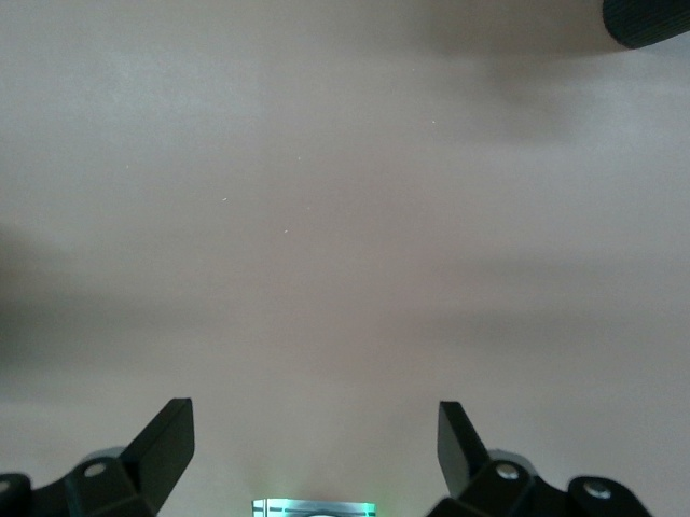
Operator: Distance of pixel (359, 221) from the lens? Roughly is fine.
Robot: It's 55 centimeters away.
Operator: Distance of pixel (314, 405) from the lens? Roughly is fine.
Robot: It's roughly 62 centimeters from the lens.
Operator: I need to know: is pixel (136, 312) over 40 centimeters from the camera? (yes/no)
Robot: Yes
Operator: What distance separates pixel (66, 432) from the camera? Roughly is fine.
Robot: Estimated at 64 centimeters.
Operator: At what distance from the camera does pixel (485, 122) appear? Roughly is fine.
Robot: I'd say 52 centimeters.
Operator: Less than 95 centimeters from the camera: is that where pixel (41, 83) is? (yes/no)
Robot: Yes
